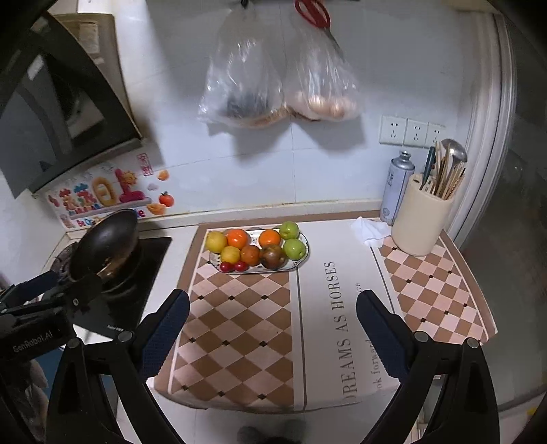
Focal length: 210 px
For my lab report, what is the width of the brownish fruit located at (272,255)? 6.6 centimeters
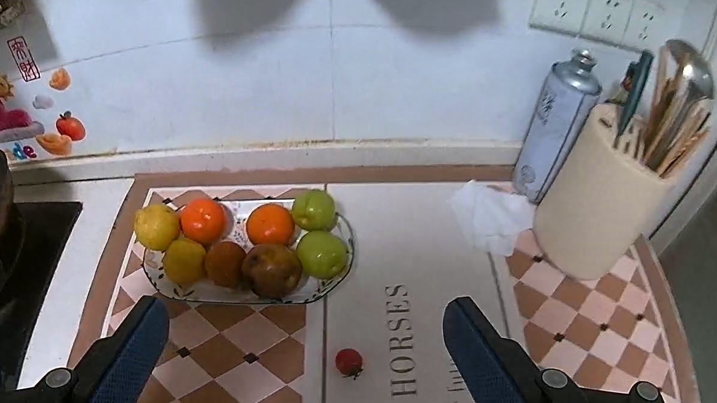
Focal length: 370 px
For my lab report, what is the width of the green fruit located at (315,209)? 5.4 centimeters
